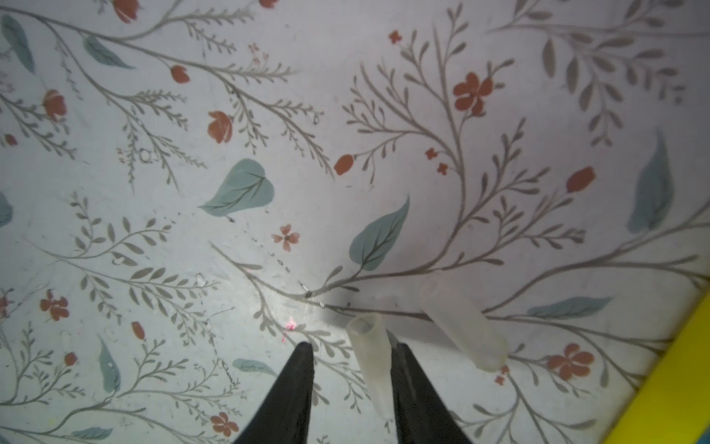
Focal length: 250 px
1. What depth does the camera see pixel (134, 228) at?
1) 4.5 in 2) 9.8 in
1
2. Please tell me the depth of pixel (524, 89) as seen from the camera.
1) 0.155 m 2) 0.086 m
2
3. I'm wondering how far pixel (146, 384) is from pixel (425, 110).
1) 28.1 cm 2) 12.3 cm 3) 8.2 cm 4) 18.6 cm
4
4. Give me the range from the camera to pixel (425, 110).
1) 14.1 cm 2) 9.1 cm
2
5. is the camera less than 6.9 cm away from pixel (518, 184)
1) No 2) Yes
1
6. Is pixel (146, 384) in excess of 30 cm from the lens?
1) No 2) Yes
1
